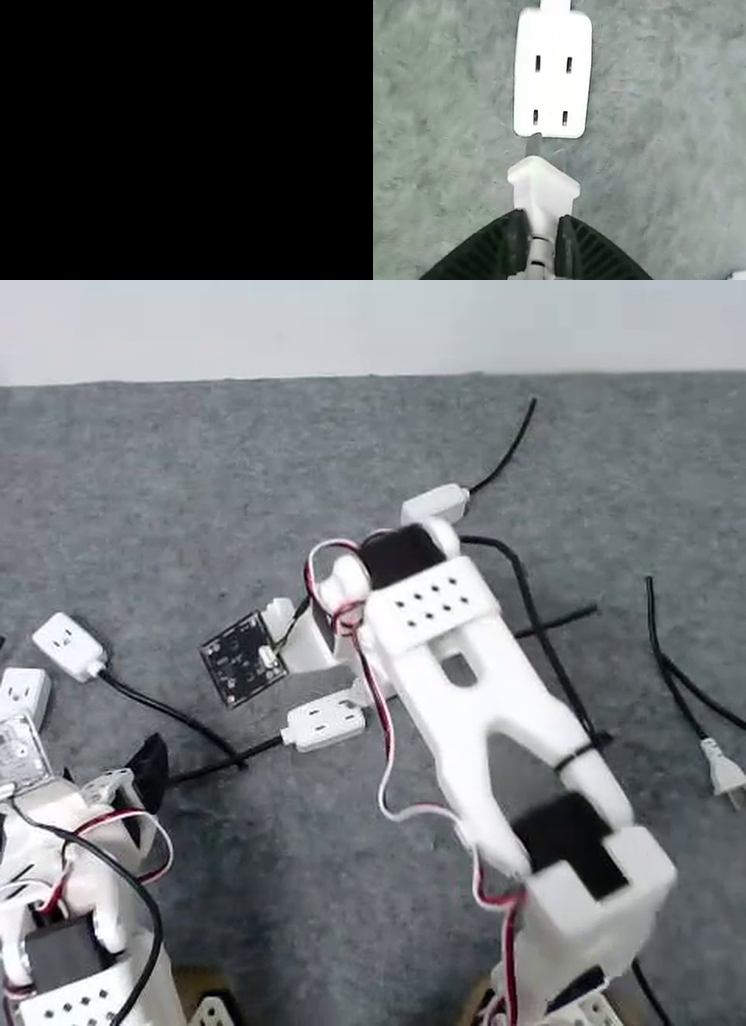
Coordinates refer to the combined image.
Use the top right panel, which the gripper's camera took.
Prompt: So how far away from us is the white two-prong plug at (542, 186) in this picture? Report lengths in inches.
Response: ~6 in

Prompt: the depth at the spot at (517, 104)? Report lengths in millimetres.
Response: ~162 mm

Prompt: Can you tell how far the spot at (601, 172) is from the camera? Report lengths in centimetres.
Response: ~20 cm

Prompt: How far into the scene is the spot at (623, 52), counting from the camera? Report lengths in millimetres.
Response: ~175 mm

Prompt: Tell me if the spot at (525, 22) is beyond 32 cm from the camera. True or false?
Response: false

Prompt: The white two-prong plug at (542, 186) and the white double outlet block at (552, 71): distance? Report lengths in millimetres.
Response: ~46 mm

